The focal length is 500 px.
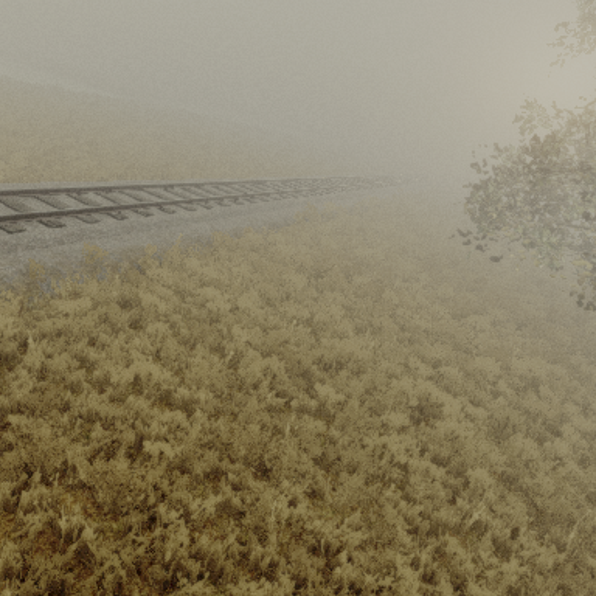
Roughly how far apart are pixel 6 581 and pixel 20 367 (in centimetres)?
336

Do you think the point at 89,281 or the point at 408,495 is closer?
the point at 408,495

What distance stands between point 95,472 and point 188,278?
6.31 m

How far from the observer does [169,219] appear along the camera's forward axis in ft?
46.6

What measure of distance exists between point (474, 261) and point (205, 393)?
19127mm

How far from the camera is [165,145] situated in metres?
27.1

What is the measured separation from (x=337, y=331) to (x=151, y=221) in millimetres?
6070

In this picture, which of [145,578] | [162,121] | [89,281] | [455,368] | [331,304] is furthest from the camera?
[162,121]

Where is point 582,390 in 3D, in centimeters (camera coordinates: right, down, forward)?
(666, 212, 1278)

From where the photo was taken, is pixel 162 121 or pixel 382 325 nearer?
pixel 382 325

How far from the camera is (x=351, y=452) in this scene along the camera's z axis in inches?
300

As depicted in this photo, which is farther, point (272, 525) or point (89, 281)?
point (89, 281)

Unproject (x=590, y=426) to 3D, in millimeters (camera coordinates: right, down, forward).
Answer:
(5743, 2488, 10808)

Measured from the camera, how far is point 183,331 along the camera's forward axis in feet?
30.7

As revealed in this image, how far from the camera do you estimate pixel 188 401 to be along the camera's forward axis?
303 inches

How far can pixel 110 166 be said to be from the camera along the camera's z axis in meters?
18.6

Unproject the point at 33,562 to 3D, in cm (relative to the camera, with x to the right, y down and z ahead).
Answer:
(-244, 242, 453)

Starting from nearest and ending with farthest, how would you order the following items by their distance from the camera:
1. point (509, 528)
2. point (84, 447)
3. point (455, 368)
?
point (84, 447) → point (509, 528) → point (455, 368)

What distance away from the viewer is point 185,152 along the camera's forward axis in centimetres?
2666

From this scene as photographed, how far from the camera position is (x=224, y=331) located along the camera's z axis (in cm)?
991

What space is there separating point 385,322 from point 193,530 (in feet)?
24.8

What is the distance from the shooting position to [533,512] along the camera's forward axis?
8023 mm
